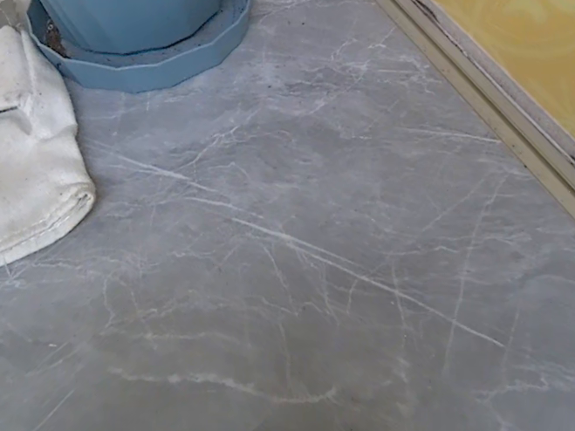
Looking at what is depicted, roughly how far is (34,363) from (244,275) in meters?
0.091

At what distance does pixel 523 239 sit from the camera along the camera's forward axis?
27.6 centimetres

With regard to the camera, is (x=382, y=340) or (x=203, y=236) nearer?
(x=382, y=340)

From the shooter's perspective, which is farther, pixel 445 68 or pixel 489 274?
pixel 445 68

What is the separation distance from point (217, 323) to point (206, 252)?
0.032 meters

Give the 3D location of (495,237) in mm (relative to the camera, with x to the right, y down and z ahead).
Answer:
(90, 7, 275)

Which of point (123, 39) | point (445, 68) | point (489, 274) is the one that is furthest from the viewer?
point (445, 68)

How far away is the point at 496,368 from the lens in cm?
24.0

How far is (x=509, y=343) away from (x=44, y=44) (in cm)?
27.9

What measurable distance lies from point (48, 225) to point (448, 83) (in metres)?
0.222

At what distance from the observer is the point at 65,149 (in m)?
0.283

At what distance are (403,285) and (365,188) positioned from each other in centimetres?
5.0

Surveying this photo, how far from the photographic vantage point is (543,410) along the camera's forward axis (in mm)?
232

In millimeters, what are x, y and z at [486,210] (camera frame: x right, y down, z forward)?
(89, -4, 284)

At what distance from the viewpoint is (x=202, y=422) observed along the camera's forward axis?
22.2cm

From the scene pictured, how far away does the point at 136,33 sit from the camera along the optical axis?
30.8cm

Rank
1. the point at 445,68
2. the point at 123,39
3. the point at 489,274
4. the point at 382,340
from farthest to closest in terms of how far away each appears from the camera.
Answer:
the point at 445,68 > the point at 123,39 > the point at 489,274 > the point at 382,340

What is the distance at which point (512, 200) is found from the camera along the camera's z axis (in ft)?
0.946

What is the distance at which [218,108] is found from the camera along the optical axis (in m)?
0.314

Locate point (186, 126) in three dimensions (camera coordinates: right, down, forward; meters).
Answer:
(-0.055, -0.045, 0.307)

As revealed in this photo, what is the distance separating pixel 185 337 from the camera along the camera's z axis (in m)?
0.240

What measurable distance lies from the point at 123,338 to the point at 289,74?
0.167 m

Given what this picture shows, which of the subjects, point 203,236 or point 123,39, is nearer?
point 203,236
